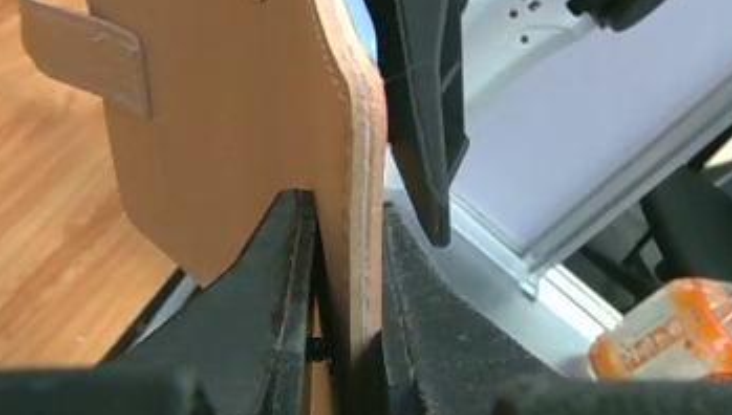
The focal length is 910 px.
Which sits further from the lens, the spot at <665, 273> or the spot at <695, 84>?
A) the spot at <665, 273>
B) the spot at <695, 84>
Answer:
A)
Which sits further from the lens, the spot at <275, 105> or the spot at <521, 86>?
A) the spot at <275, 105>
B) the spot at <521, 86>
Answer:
B)
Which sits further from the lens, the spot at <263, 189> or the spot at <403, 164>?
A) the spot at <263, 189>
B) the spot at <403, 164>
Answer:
B)
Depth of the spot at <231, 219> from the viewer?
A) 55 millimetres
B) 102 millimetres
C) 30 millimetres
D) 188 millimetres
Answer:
D)
